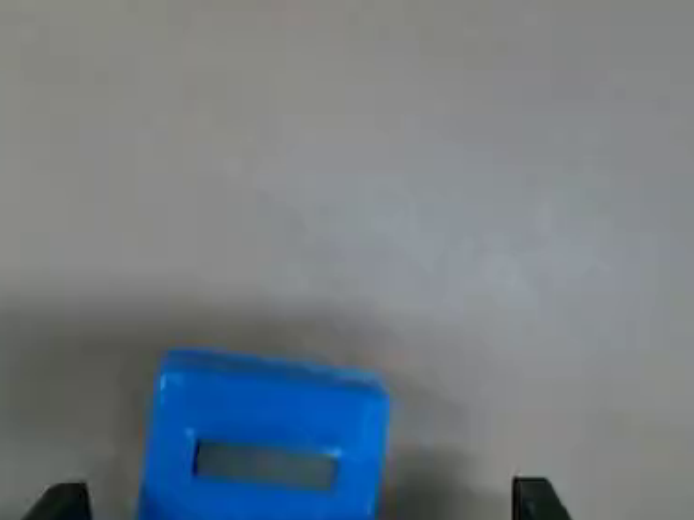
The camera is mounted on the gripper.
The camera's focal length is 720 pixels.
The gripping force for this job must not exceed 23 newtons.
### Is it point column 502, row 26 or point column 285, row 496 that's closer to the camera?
Point column 285, row 496

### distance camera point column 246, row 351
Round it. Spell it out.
Eighteen centimetres

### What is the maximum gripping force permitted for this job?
23 newtons

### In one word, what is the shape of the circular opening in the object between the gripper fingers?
Rectangular

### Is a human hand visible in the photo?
No, none is visible.

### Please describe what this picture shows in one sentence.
A blue object with a rectangular opening lies on a plain greyish surface, between two dark gripper fingertips at the bottom of the view.

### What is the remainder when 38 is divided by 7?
The remainder is 3.

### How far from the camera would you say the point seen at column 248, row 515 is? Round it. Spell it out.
Fifteen centimetres

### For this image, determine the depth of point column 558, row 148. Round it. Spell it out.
Nineteen centimetres

